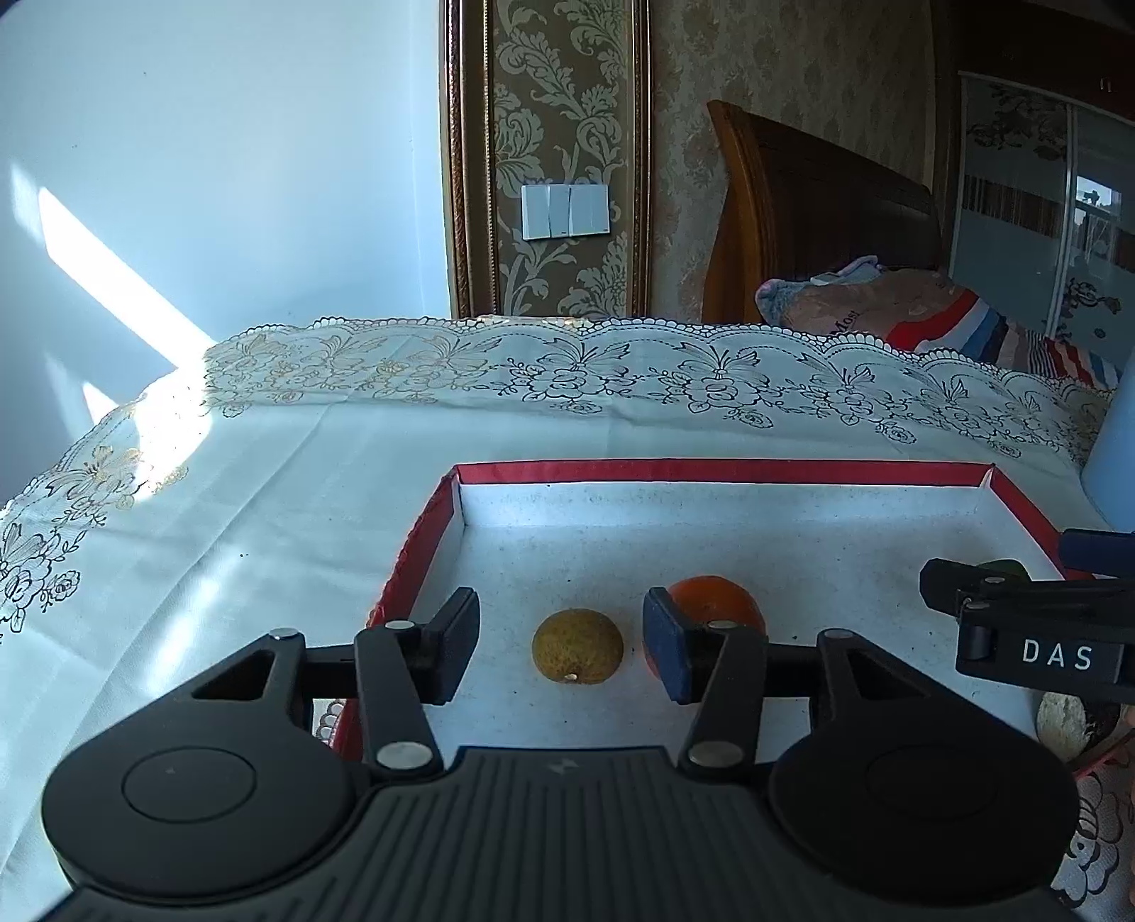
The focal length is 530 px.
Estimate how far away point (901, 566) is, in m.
0.224
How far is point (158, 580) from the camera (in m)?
0.214
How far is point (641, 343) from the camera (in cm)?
48.7
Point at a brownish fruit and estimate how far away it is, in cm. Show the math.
Position in the image: (577, 645)
Opposite edges: (532, 646), (623, 646)
Size in pixels = 623 - 532 = 91 px
Actual size ~ 3.1 cm
Depth = focal length * actual size / size in pixels = 530 * 3.1 / 91 = 18.1 cm
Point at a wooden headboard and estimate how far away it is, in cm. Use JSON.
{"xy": [809, 206], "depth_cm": 111.6}
